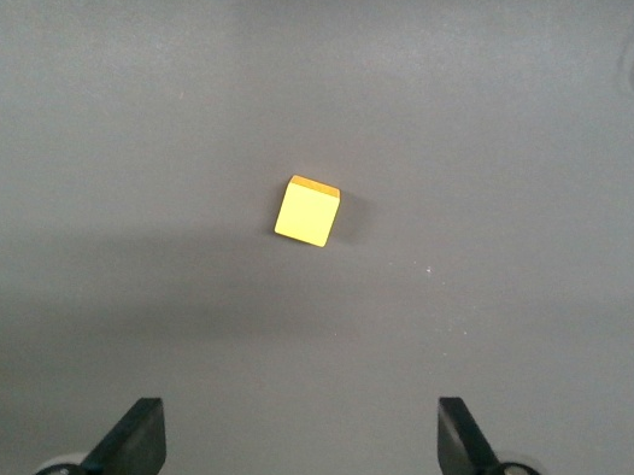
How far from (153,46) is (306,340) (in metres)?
0.345

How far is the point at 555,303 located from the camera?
0.512 m

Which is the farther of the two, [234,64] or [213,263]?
[213,263]

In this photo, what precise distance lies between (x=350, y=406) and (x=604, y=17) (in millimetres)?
485

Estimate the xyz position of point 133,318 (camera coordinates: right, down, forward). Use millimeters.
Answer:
(-209, 93, 530)

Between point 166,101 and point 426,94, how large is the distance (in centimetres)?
25.6

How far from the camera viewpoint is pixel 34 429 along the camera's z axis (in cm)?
57.3

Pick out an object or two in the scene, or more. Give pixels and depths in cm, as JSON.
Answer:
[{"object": "block", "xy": [306, 211], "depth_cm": 44.0}]

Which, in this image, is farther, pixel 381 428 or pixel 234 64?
pixel 381 428

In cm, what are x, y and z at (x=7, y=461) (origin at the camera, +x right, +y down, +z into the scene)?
(-39.4, 28.5, 58.6)

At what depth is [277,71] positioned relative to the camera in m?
0.456

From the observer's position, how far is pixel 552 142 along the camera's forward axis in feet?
1.531

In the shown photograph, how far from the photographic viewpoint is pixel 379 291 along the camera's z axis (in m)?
0.514

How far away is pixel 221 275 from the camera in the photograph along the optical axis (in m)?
0.513

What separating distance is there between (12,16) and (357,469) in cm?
62.2

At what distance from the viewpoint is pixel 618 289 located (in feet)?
1.662

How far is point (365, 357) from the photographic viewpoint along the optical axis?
1.758 ft

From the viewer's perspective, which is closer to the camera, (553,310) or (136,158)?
(136,158)
